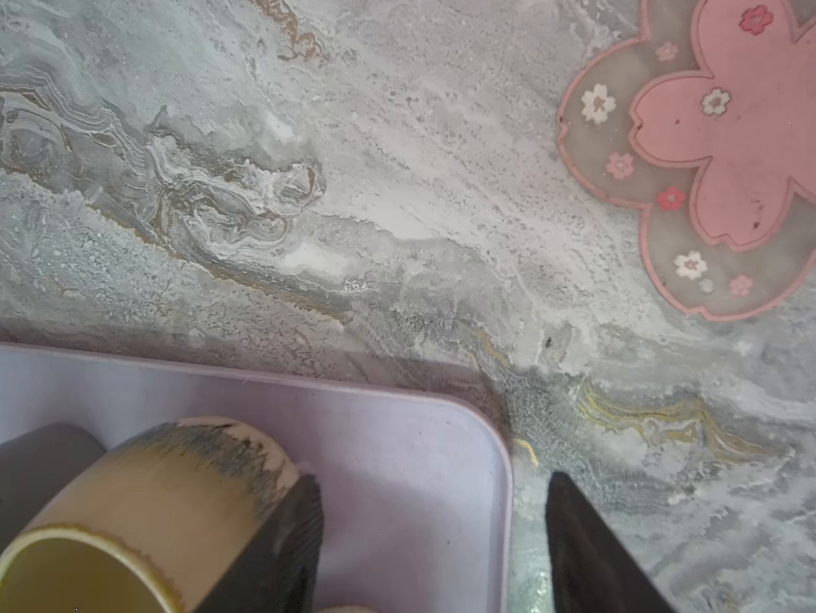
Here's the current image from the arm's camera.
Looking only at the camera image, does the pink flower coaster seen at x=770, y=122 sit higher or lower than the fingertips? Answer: higher
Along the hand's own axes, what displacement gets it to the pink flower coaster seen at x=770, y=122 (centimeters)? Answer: 13.9 right, then 5.7 up, then 11.1 forward
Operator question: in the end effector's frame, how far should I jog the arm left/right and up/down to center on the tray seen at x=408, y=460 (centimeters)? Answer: 0.9 left, then 8.9 down
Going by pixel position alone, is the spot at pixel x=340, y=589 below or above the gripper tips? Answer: below
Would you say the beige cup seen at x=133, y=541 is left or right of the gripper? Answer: left
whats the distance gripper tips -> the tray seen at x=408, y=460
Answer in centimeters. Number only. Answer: 12.0
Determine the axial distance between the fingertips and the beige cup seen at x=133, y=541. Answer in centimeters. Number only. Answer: 2.1
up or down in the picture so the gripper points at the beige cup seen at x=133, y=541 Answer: down
